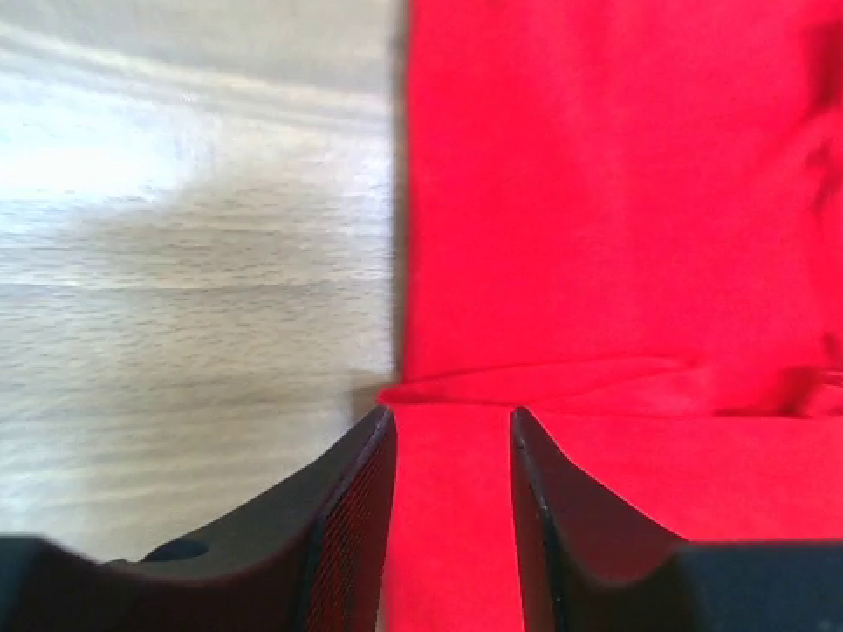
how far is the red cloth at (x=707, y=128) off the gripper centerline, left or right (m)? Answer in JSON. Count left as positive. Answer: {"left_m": -0.087}
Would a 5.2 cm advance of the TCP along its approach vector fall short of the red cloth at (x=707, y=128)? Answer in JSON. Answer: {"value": true}
